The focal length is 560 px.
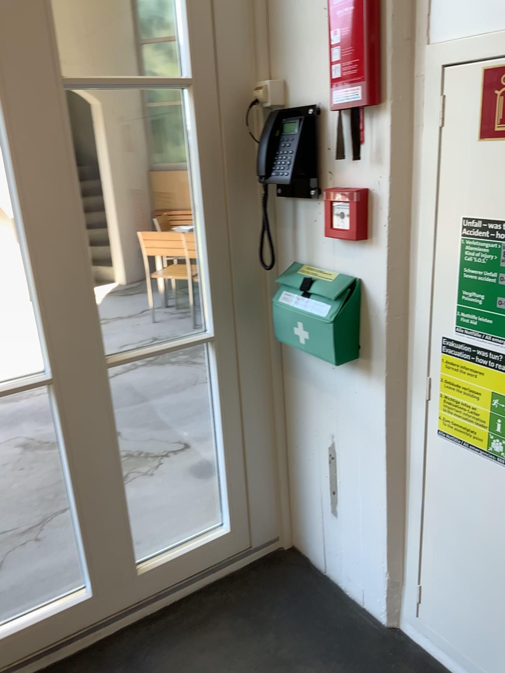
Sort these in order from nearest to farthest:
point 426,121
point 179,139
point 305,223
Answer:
point 426,121 → point 305,223 → point 179,139

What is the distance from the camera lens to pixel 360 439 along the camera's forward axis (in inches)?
69.0

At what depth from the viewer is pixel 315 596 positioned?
2006mm

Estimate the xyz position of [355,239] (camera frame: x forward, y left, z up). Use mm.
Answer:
(1548, -285, 247)

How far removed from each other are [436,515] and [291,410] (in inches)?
25.5

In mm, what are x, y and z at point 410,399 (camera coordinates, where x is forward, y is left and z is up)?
(1591, -450, -199)

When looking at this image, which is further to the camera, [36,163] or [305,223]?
[305,223]

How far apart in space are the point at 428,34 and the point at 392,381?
2.88 feet

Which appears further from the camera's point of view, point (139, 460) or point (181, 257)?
point (139, 460)

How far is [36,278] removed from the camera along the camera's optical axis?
1.53 metres

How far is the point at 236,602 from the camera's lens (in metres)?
2.00

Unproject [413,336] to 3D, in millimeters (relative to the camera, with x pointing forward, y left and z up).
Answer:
(1539, -442, -20)

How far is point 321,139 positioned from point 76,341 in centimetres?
90

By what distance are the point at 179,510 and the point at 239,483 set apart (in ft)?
1.71

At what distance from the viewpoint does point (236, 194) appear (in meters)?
1.80

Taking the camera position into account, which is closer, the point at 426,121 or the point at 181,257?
the point at 426,121

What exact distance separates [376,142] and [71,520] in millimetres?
2013

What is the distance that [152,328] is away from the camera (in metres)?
3.16

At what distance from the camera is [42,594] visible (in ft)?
6.74

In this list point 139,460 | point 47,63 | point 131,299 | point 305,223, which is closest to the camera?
point 47,63

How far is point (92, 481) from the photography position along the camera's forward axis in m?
1.75

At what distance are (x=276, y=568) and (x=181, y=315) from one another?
1247mm

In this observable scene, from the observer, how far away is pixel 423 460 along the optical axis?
1599 mm
